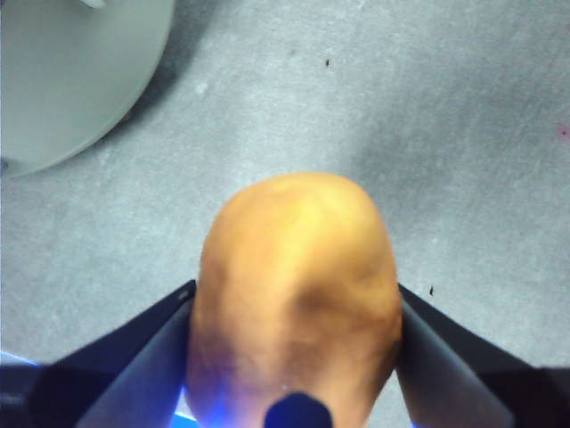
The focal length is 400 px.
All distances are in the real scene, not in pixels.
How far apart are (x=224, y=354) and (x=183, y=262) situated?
19.6 cm

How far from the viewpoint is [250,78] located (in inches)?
10.80

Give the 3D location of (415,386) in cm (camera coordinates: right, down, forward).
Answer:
(3.2, 4.5, 10.4)

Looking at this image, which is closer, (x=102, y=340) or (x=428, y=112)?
(x=102, y=340)

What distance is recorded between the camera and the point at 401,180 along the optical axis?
0.268 meters

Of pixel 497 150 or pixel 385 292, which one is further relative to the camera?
pixel 497 150

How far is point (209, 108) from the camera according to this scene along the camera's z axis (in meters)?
0.276

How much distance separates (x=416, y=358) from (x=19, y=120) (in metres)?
0.204

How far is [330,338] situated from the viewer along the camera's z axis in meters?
0.088

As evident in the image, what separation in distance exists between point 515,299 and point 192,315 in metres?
0.233

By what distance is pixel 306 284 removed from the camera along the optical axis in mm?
87

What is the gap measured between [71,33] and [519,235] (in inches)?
10.88

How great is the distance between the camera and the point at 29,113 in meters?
0.194

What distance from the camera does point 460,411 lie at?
84 mm

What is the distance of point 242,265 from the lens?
0.090 meters

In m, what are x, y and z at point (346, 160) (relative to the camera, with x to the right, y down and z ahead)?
(0.037, -0.035, 0.270)

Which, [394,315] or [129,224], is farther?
[129,224]

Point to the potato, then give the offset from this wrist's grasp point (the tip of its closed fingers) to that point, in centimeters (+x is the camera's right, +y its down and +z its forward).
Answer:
(294, 295), offset (0.1, -0.8, -4.9)
